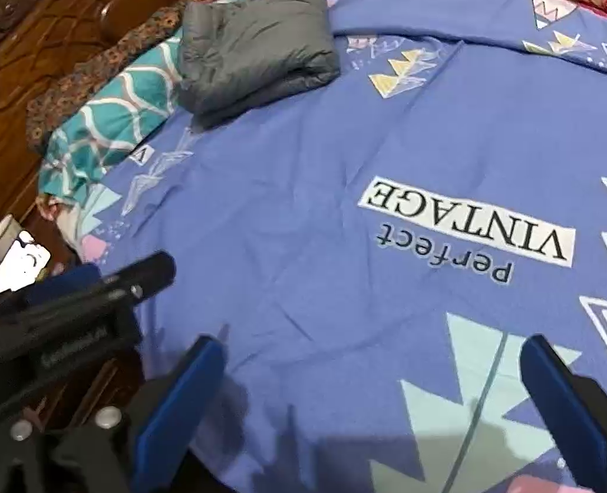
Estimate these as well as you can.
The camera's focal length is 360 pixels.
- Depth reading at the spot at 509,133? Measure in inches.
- approximately 11.1 inches
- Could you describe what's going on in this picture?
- A gripper with black and blue parts hovers over a bed covered by a blue sheet printed with pale green, yellow and pink shapes and the upside-down words "Perfect VINTAGE". A folded grey item lies near the top, beside teal and brown patterned fabrics. Carved brown wood is visible in the upper left corner.
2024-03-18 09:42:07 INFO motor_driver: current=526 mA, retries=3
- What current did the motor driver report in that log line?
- The motor driver reported a current of 526 mA.
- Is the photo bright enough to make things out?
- Yes, the scene is lit well enough to see clearly, with some soft shadows near the bottom.
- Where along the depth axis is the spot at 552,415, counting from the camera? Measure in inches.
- approximately 2.9 inches
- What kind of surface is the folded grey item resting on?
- A bed with a blue printed sheet
